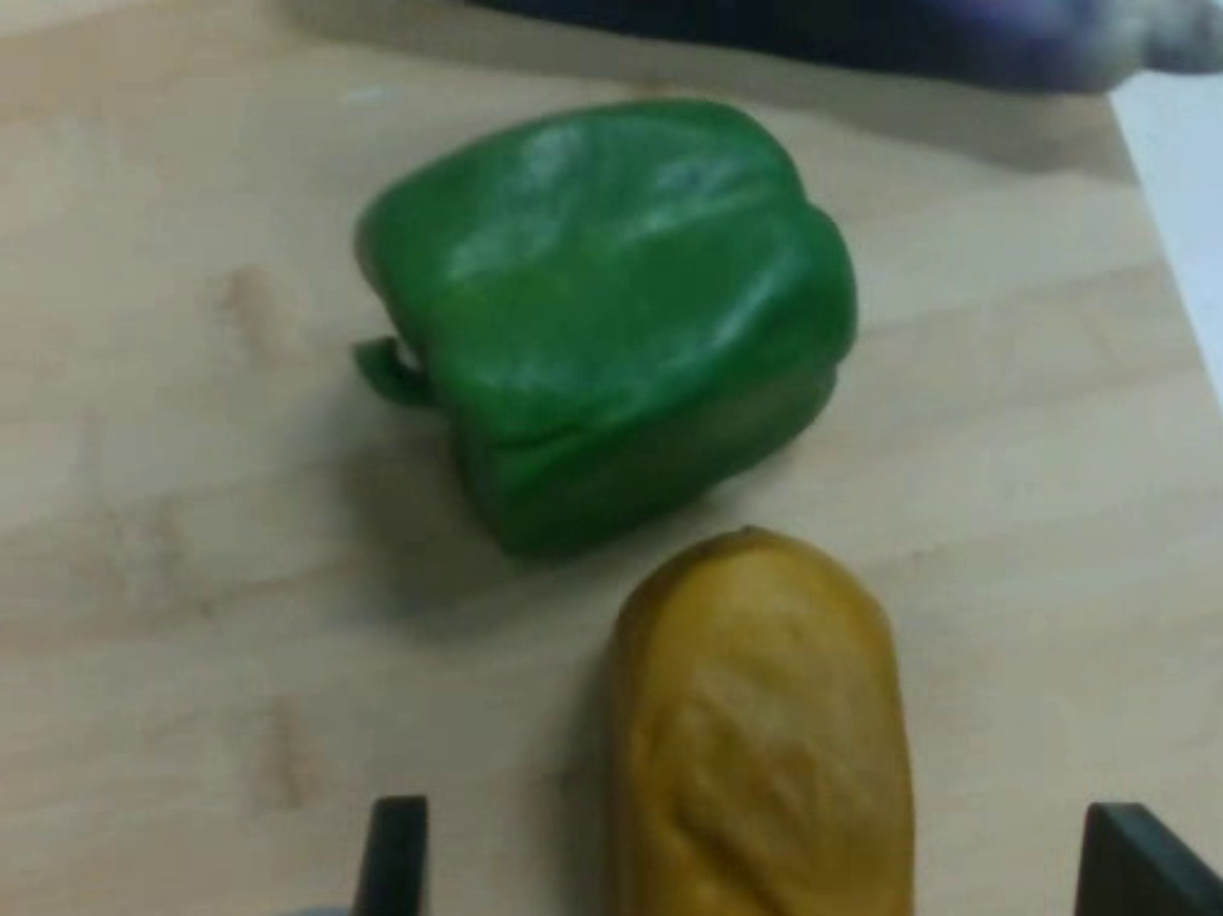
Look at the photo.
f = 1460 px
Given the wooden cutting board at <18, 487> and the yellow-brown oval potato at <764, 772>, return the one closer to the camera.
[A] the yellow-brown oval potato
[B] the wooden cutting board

A

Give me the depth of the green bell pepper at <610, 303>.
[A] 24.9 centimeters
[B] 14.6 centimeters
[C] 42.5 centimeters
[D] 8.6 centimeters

A

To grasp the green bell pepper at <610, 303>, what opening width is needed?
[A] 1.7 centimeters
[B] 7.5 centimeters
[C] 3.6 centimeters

B

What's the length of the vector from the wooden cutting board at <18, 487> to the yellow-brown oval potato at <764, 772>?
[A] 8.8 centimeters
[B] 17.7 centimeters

B

